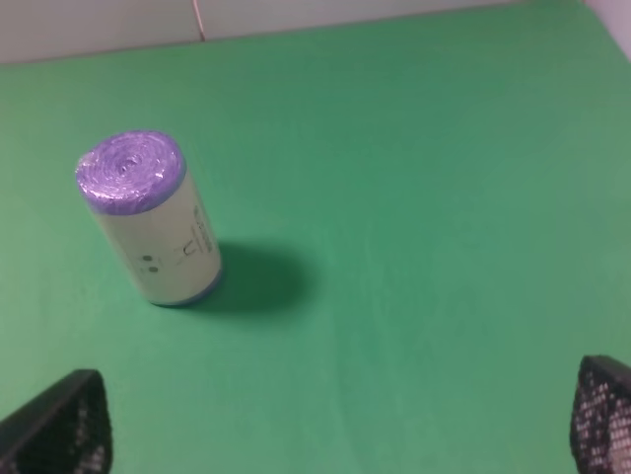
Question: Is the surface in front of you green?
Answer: Yes, the surface is green.

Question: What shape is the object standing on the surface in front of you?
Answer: A cylinder.

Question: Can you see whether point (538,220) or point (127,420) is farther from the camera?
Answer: Point (538,220)

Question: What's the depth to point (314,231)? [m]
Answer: 0.469 m

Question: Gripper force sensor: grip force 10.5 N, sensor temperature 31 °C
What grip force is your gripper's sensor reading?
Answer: The grip force reading is 10.5 N.

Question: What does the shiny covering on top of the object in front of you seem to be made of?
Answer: It seems to be made of thin, crinkled plastic or foil.

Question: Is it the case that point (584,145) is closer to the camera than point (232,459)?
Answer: No

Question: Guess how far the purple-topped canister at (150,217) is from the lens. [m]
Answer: 0.355 m

